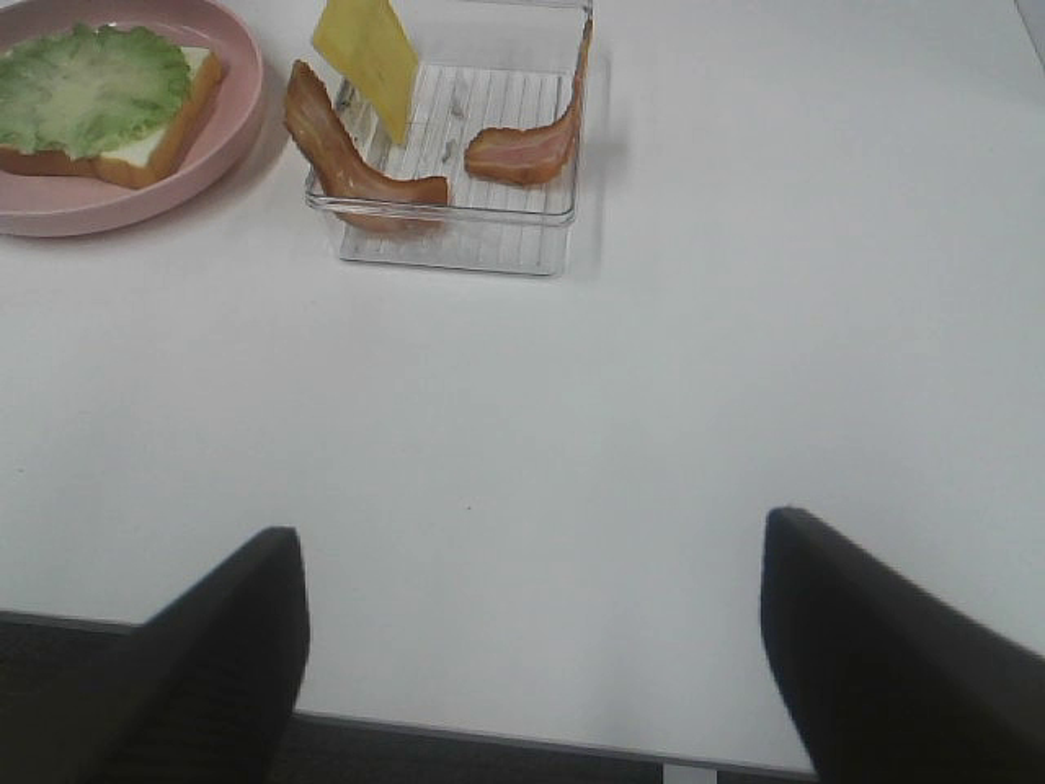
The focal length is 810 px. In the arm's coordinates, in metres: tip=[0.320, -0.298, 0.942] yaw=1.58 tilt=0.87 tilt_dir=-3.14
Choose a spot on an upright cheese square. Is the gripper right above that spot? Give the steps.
Upright cheese square: pixel (368, 56)
Going straight down, the gripper lands at: (504, 720)
Gap right in the picture ~ -0.077 m
Gap up in the picture ~ 0.338 m
Picture right, in the arm's axes = (cos(yaw), sin(yaw)) = (cos(1.58), sin(1.58)) = (-0.009, 1.000)
Picture up, in the arm's axes = (-sin(yaw), cos(yaw)) = (-1.000, -0.009)
Move = gap right * picture right + gap up * picture up = -0.077 * (-0.009, 1.000) + 0.338 * (-1.000, -0.009) = (-0.337, -0.080) m
Target = tip + move = (0.320, -0.298) + (-0.337, -0.080) = (-0.017, -0.378) m
Length of the move = sqrt((-0.337)**2 + (-0.080)**2) = 0.346 m
Lined up (within 0.02 m)? 0.346 >= 0.02, so no
